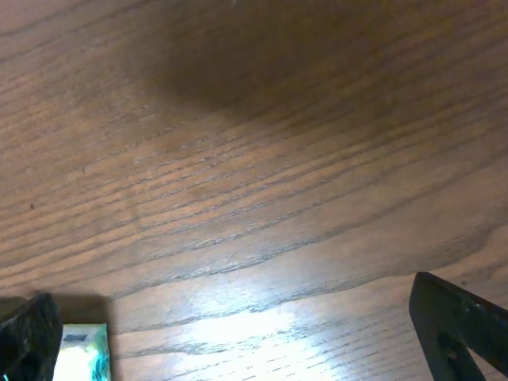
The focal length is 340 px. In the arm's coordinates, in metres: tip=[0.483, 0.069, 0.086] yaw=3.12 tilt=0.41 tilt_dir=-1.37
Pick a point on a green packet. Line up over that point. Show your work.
Green packet: at (83, 364)
Going straight down, the gripper lands at: (241, 247)
Error right in the picture ≈ -0.080 m
Error up in the picture ≈ -0.060 m
Picture right, in the arm's axes = (cos(yaw), sin(yaw)) = (cos(3.12), sin(3.12)) = (-1.000, 0.022)
Picture up, in the arm's axes = (-sin(yaw), cos(yaw)) = (-0.022, -1.000)
Move = error right · picture right + error up · picture up = -0.080 · (-1.000, 0.022) + (-0.060) · (-0.022, -1.000) = (0.081, 0.058) m
New position = tip + move = (0.483, 0.069) + (0.081, 0.058) = (0.564, 0.127) m
Distance to move = √(0.081² + 0.058²) = 0.100 m
Lined up before moving (within 0.02 m)? 0.100 ≥ 0.02, so no
